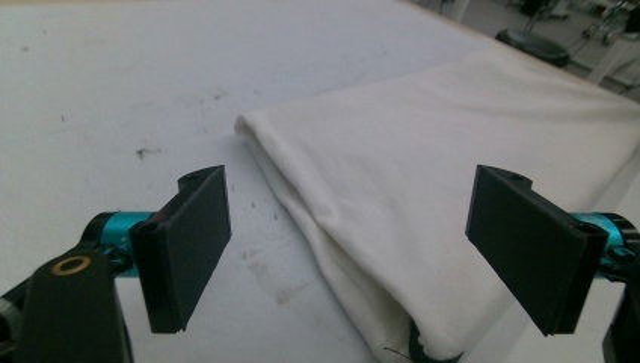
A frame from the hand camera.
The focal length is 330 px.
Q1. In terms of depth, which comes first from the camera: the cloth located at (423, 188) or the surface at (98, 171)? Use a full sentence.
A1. From the camera's viewpoint, the closer of the cloth located at (423, 188) and the surface at (98, 171) is the surface at (98, 171).

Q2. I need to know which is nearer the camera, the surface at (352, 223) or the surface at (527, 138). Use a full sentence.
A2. From the camera's viewpoint, the closer of the surface at (352, 223) and the surface at (527, 138) is the surface at (352, 223).

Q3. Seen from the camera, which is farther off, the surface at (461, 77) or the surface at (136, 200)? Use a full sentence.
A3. Between the surface at (461, 77) and the surface at (136, 200), the greater distance from the camera belongs to the surface at (461, 77).

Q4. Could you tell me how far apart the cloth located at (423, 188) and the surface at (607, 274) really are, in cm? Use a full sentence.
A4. The cloth located at (423, 188) and the surface at (607, 274) sit about 14.5 centimetres from each other.

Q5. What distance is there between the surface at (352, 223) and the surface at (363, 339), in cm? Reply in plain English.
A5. Straight-line distance, the surface at (352, 223) to the surface at (363, 339): 6.1 centimetres.

